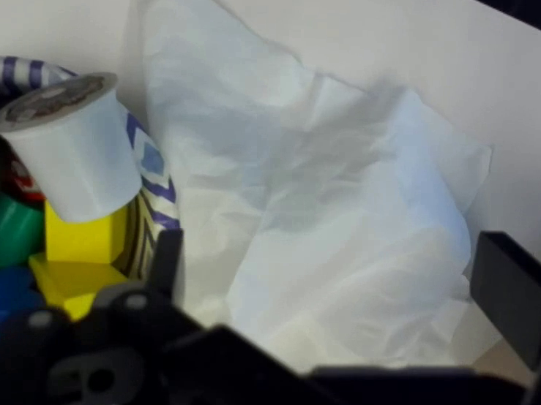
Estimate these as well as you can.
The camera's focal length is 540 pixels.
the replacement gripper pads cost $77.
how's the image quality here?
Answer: a bit soft and grainy
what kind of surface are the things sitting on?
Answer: they're on a plain, whitish flat surface.
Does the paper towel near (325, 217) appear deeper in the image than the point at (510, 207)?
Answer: No
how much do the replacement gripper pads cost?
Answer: $77
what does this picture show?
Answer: a gripper's view of a crumpled white paper towel or napkin on a pale surface, next to a patterned bowl holding colorful blocks and a small white pod-like cup.
